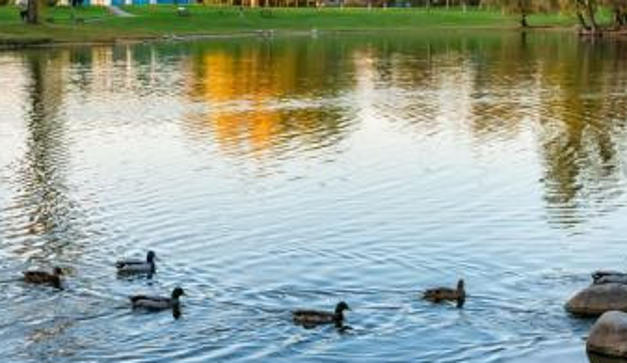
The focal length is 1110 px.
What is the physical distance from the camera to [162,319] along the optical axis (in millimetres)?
17290

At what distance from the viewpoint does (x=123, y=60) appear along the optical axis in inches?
3074

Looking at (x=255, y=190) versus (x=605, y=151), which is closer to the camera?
(x=255, y=190)

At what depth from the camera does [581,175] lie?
3012cm

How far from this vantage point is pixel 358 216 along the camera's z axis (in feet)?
81.3

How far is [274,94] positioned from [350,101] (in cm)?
491

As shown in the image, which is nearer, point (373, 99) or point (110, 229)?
point (110, 229)

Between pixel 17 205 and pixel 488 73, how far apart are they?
139 feet

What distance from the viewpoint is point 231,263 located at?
818 inches

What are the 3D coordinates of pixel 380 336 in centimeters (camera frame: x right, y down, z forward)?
(99, 229, 1664)

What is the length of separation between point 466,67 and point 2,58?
33163 millimetres

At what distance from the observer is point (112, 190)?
27897mm

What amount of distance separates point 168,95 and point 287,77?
12716mm

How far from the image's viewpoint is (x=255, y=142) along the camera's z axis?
3627cm

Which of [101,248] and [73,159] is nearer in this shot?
[101,248]

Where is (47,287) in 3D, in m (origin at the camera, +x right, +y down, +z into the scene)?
(-4.57, 1.82, 18.82)

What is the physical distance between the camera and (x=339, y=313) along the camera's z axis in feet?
56.0

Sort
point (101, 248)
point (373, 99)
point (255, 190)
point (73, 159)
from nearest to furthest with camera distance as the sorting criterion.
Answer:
1. point (101, 248)
2. point (255, 190)
3. point (73, 159)
4. point (373, 99)

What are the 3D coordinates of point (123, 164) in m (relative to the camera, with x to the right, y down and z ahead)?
(-5.51, -0.48, 31.81)

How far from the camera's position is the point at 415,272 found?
20.2m

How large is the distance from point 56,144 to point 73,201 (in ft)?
32.7

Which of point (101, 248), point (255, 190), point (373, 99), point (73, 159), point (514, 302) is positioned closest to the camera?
point (514, 302)

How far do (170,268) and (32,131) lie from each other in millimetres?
20364
